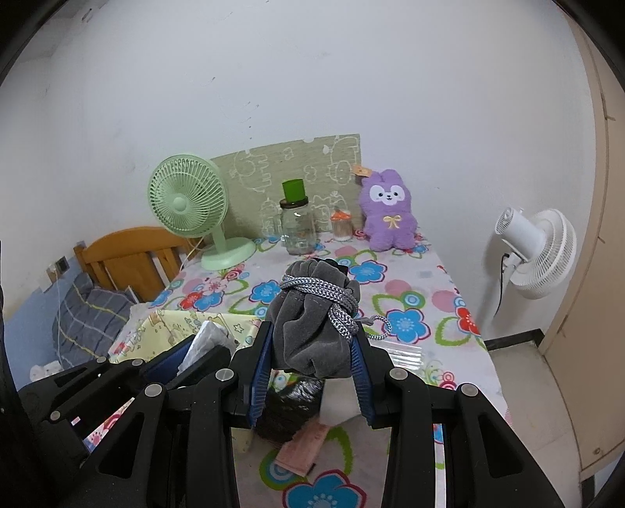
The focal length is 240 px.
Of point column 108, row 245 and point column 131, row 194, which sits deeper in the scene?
point column 108, row 245
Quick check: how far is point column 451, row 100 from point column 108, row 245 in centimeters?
approximately 144.4cm
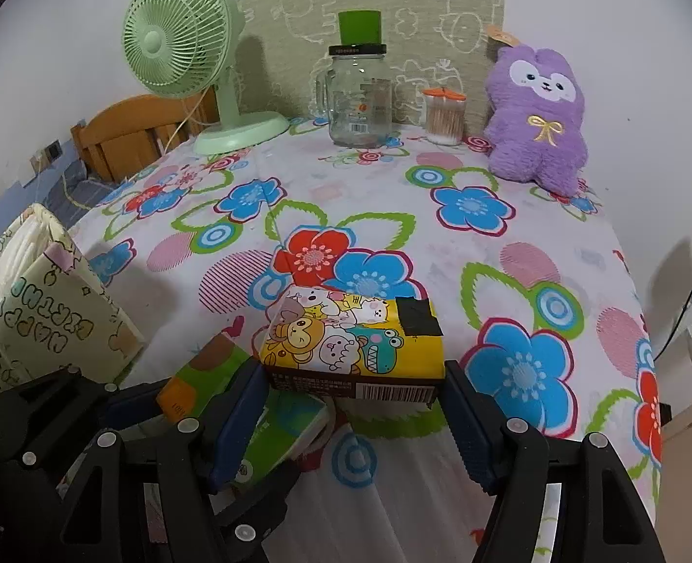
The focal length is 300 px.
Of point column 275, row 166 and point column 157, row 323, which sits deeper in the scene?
point column 275, row 166
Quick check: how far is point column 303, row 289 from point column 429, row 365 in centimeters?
approximately 7.1cm
